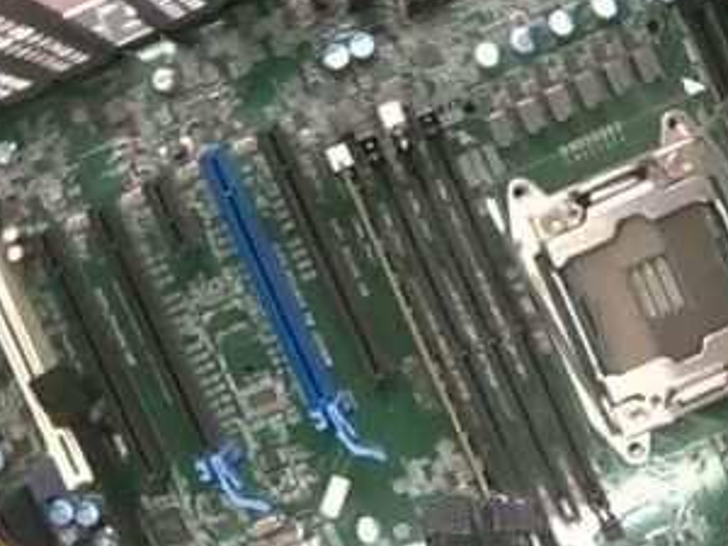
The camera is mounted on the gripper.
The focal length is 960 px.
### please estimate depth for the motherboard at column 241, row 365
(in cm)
32.5 cm.

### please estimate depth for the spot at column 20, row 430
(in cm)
33.0 cm.

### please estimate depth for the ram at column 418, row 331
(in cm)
31.9 cm.

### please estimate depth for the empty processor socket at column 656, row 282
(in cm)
31.4 cm.

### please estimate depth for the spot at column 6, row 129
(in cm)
32.4 cm.

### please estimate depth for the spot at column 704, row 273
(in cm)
31.2 cm.

